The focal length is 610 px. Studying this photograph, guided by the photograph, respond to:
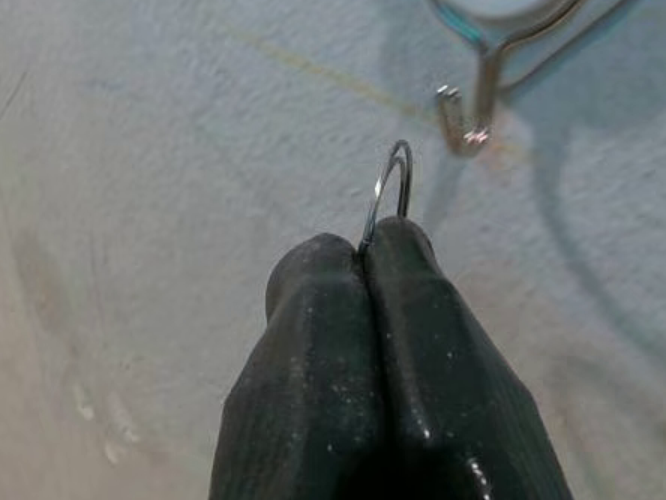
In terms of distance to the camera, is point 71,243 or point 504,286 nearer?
point 504,286

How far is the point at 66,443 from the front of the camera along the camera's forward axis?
34.3 cm

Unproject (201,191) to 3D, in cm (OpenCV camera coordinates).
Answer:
(-4.2, -1.9, 19.3)

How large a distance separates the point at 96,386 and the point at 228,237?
0.475ft

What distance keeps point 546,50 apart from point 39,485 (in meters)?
0.417

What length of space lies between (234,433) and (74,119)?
0.200m

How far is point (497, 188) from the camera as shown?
5.13 inches

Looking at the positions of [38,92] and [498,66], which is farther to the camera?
[38,92]

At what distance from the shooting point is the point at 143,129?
20.2 centimetres

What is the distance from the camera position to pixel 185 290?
0.215 metres

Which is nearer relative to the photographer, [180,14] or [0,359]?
[180,14]

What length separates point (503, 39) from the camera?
113 mm

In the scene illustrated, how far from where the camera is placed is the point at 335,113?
0.493 ft

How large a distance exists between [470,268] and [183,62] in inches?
4.10

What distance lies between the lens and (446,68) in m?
0.127

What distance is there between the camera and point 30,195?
273 millimetres

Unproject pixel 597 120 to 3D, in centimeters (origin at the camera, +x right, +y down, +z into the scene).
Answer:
(4.9, -2.4, 11.3)
